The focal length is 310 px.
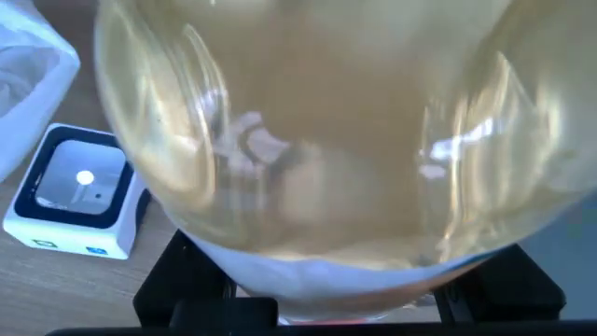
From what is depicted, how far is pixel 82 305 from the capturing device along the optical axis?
0.28m

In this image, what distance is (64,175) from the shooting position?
0.921ft

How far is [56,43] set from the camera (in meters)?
0.36

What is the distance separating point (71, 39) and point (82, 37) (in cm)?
1.4

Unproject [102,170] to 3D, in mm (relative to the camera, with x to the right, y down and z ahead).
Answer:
(-188, 4, 289)

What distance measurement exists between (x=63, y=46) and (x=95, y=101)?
0.07 meters

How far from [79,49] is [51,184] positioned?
24.7cm

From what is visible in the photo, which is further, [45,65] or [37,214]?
[45,65]

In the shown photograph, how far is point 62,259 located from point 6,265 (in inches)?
1.81

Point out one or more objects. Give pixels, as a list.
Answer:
- bottle (308,131)

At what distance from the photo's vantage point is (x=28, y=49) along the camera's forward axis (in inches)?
14.45

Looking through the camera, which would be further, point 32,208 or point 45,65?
point 45,65

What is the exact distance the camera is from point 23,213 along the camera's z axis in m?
0.27

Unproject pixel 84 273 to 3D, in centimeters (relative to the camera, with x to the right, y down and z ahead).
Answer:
(-21.1, 10.7, 29.7)

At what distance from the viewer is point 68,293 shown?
0.29 metres

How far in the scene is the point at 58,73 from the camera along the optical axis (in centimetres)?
33.8

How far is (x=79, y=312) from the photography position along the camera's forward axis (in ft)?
0.92
